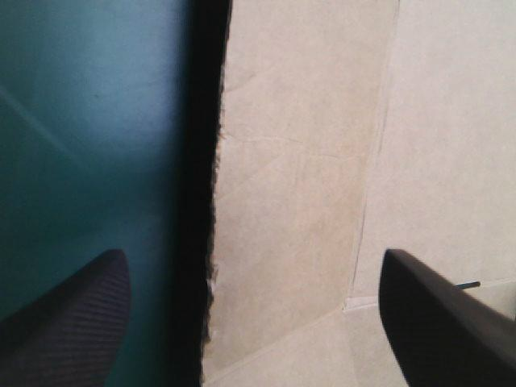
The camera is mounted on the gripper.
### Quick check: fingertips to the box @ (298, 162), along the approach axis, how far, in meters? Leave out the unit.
0.076

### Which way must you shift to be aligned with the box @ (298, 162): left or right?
right

